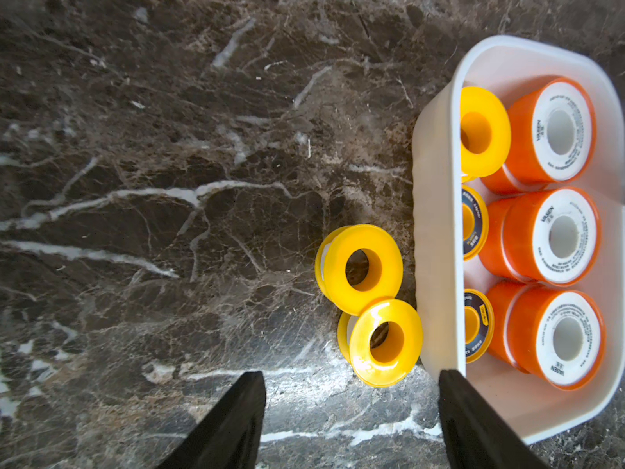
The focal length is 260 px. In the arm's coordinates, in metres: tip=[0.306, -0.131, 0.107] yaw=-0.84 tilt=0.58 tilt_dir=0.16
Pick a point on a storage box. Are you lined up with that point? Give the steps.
Storage box: pixel (437, 204)
Spot straight below the gripper: (303, 310)
Gap right in the image ~ 0.078 m
Gap up in the image ~ 0.069 m
Image right, in the arm's axes = (cos(yaw), sin(yaw)) = (cos(-0.84), sin(-0.84)) = (0.667, -0.745)
Image up, in the arm's axes = (-sin(yaw), cos(yaw)) = (0.745, 0.667)
Move = gap right * image right + gap up * image up = 0.078 * (0.667, -0.745) + 0.069 * (0.745, 0.667) = (0.103, -0.012) m
Goal = tip + move = (0.306, -0.131) + (0.103, -0.012) = (0.409, -0.143) m
Length of the move = sqrt(0.103**2 + (-0.012)**2) = 0.104 m
Lined up (within 0.02 m)? 0.104 >= 0.02, so no
